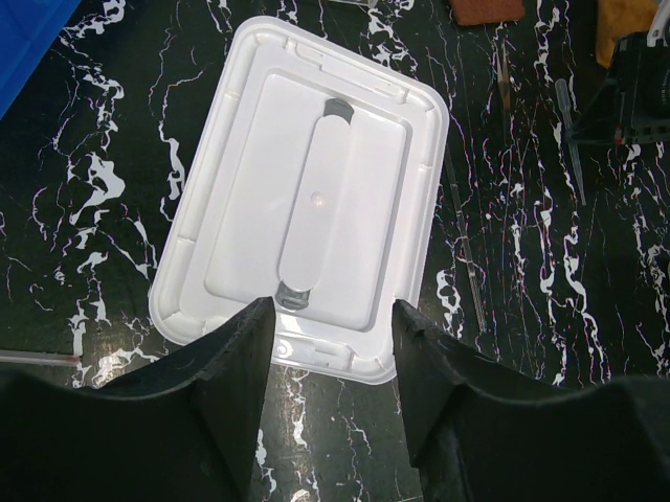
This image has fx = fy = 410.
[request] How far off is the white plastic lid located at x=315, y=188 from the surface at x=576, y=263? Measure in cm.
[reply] 32 cm
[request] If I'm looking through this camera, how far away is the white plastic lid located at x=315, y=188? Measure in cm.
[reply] 37 cm
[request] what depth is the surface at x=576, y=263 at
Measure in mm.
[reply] 463 mm
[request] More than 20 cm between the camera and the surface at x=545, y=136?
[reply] yep
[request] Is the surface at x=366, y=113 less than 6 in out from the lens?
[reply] nope
